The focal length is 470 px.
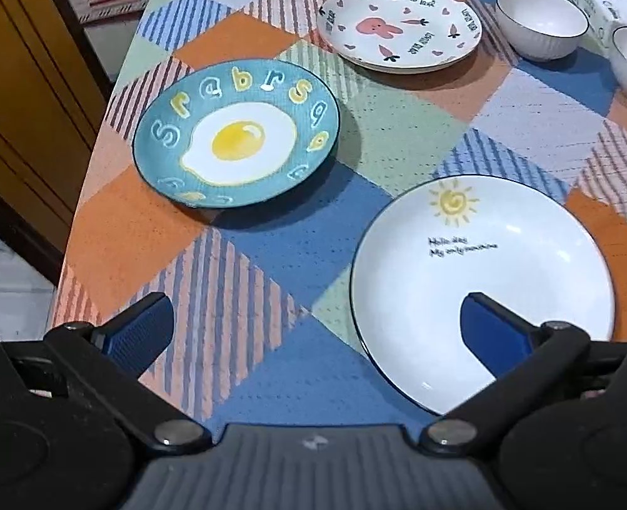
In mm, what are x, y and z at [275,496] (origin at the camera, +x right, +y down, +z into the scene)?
(-5, 31, 53)

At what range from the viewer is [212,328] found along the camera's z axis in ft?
1.145

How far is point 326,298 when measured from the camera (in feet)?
1.171

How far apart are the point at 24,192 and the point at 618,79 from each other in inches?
30.76

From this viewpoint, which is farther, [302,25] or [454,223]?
[302,25]

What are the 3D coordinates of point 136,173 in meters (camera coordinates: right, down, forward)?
(-0.175, -0.077, 0.434)

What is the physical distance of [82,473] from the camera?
5.1 cm

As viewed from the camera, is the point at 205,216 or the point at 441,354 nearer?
the point at 441,354

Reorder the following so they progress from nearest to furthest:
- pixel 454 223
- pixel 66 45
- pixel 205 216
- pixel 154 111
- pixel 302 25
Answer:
pixel 454 223 → pixel 205 216 → pixel 154 111 → pixel 302 25 → pixel 66 45

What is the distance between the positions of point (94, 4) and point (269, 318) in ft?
4.973

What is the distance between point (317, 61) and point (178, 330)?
13.36 inches

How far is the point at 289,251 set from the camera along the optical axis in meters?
0.381

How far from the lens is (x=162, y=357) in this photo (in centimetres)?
33.8

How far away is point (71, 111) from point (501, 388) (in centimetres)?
77.9

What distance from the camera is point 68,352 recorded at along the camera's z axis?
0.277 ft

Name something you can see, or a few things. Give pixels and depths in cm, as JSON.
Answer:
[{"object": "sun plate", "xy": [482, 251], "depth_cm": 35.7}, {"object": "desk", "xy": [205, 277], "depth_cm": 37.1}]

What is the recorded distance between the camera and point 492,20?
53.3 cm

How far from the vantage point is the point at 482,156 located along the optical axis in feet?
1.371
